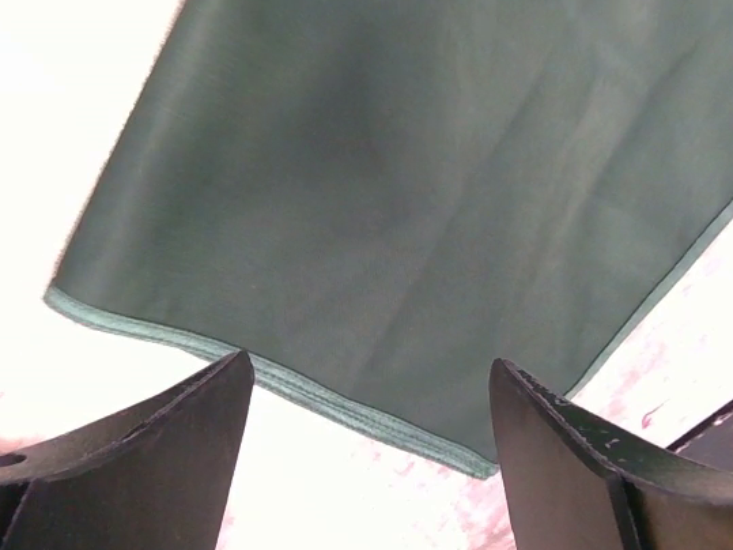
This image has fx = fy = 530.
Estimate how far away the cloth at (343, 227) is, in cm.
22.9
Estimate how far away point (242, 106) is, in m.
0.188
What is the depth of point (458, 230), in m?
0.226
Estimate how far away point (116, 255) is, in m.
0.196
